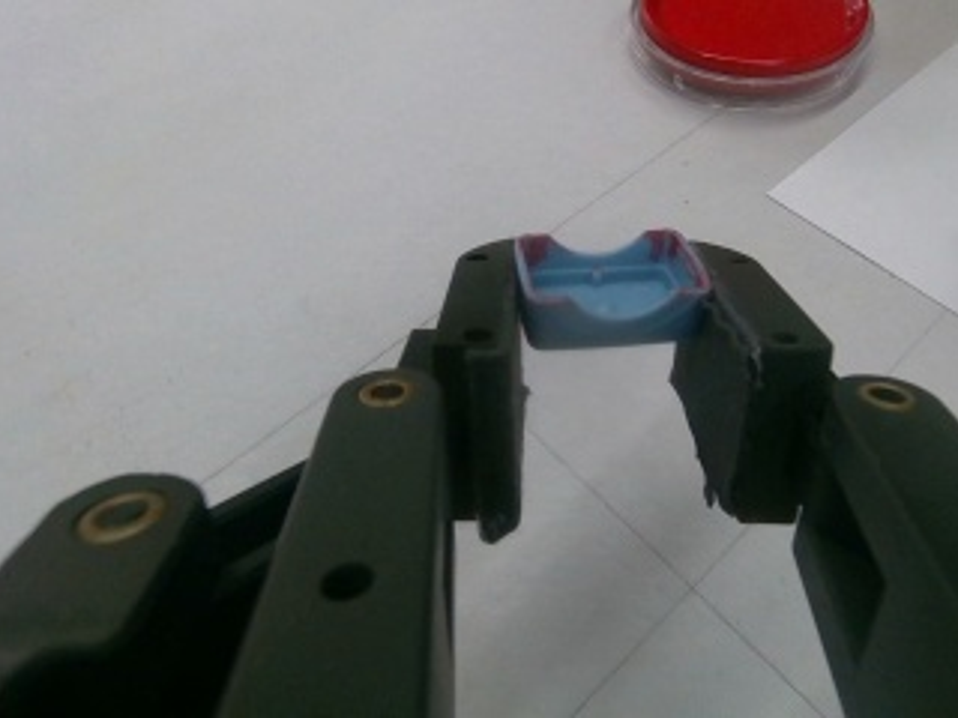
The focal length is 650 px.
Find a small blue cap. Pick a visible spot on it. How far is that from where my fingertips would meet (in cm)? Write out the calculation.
Where the fingertips would meet: at (585, 331), depth ≈ 10.8 cm
Small blue cap: at (609, 291), depth ≈ 8.4 cm
Forward = object depth − fingertip depth = 8.4 − 10.8 = -2.4 cm
Right of the fingertips ≈ 0.2 cm
Down from the fingertips ≈ -0.4 cm
Distance = √(forward² + right² + down²) = √((-2.4)² + 0.2² + (-0.4)²) = 2.4 cm
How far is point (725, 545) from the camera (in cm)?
13.6
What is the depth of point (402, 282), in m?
0.178
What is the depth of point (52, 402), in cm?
16.3
